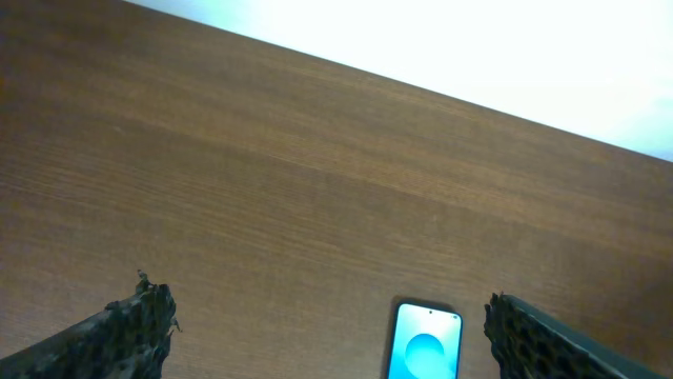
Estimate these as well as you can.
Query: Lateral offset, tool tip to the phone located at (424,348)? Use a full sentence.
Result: The left/right gap between the gripper fingers and the phone located at (424,348) measures 9 centimeters right.
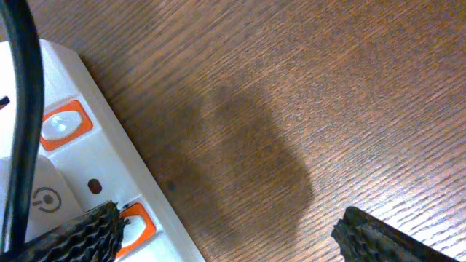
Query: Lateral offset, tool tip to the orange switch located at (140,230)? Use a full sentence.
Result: The left/right gap between the gripper fingers and the orange switch located at (140,230) measures 4 centimeters left.
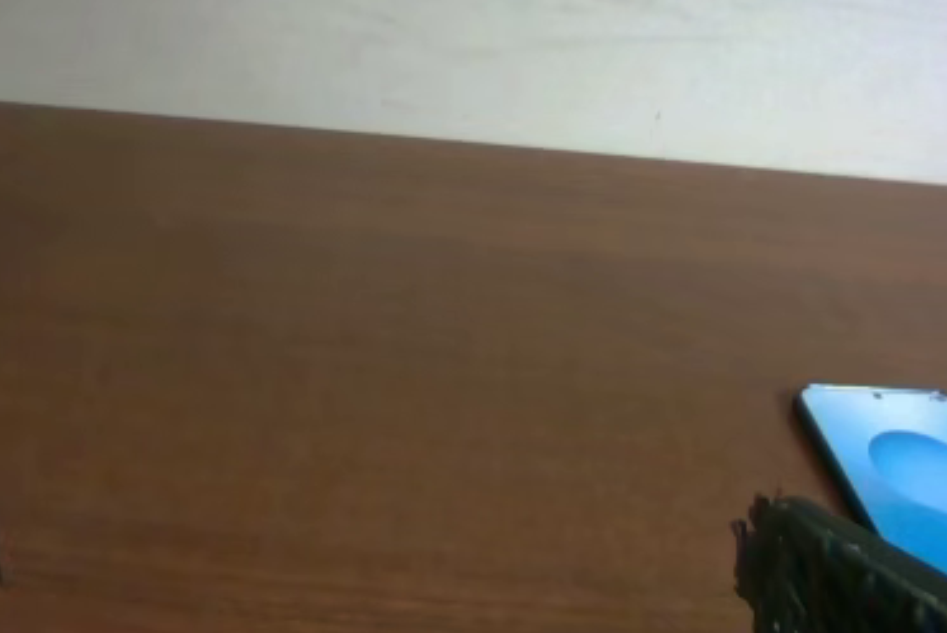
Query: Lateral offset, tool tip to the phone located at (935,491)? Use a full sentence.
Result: The left/right gap between the gripper fingers and the phone located at (935,491) measures 22 centimeters right.
